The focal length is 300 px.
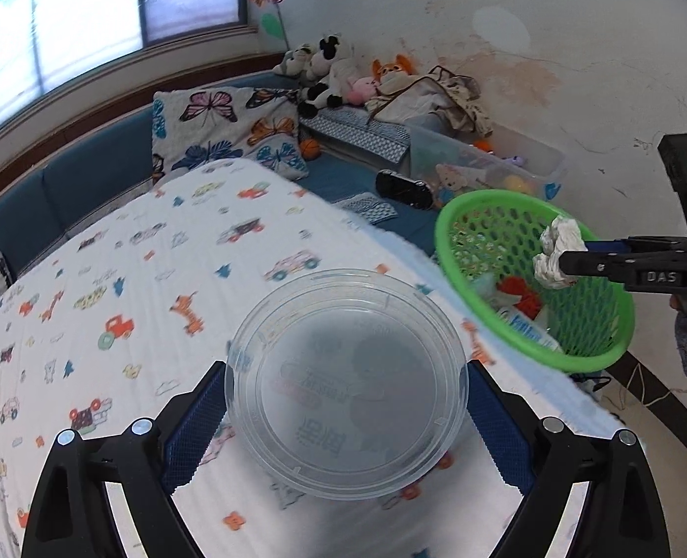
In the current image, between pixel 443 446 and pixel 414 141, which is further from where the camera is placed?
pixel 414 141

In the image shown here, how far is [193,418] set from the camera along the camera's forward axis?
7.8 centimetres

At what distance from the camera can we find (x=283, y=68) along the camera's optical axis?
42.43 inches

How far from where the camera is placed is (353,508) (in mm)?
140

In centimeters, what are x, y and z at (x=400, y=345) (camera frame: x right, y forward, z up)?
(2.4, 12.7, -2.8)

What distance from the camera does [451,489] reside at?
0.144m

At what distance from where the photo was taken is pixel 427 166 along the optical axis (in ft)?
2.631

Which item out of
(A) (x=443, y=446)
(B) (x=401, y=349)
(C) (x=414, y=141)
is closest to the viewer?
(A) (x=443, y=446)

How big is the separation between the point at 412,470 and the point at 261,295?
0.636ft

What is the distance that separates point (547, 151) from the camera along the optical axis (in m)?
0.713

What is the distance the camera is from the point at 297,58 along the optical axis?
1.054 m

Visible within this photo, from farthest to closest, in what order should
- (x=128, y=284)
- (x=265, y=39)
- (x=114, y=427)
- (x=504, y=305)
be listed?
(x=265, y=39)
(x=504, y=305)
(x=128, y=284)
(x=114, y=427)

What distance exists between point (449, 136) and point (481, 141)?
0.107 meters

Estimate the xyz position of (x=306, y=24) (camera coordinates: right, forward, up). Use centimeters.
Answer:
(-18.4, 108.7, 124.9)

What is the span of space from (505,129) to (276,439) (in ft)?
3.367

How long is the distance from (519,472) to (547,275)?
0.204 metres

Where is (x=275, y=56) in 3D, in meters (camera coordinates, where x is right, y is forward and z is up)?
(-0.360, 1.260, 1.181)

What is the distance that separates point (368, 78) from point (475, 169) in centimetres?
64.2

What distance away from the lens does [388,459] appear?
0.339 ft

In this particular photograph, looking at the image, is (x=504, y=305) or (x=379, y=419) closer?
(x=379, y=419)

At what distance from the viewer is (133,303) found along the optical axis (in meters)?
0.249

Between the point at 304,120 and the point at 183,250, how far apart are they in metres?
1.065

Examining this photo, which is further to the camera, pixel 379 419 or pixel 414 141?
pixel 414 141
